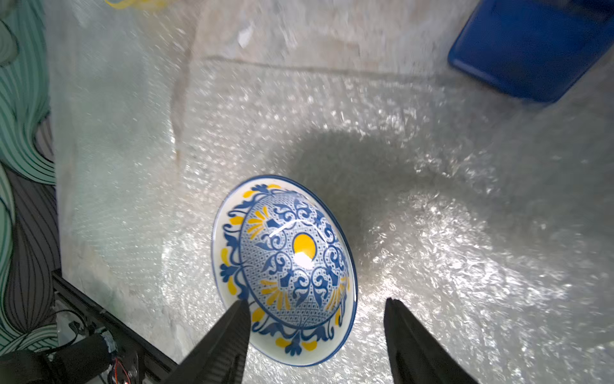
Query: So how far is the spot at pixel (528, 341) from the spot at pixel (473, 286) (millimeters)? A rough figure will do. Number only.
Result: 41
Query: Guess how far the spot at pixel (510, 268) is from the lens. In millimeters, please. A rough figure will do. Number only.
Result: 138
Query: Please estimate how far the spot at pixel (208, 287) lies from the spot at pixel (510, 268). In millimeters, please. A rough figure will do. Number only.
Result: 294
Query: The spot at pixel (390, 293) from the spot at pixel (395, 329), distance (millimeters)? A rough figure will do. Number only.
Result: 94
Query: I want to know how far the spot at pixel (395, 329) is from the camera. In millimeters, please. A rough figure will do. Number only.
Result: 87
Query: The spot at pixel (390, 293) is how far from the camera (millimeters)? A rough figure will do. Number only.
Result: 172
